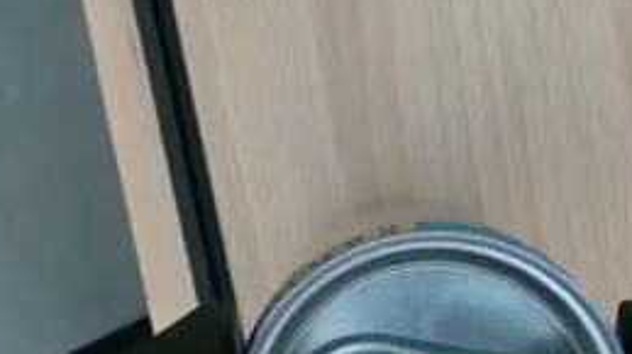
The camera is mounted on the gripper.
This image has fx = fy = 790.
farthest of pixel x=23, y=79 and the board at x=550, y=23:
pixel x=23, y=79
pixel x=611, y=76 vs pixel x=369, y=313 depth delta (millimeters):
119
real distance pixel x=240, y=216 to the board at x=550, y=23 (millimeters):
104
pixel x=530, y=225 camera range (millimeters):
219
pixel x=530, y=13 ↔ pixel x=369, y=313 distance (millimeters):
148
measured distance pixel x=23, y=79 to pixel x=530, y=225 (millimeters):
1057
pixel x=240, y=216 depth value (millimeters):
236
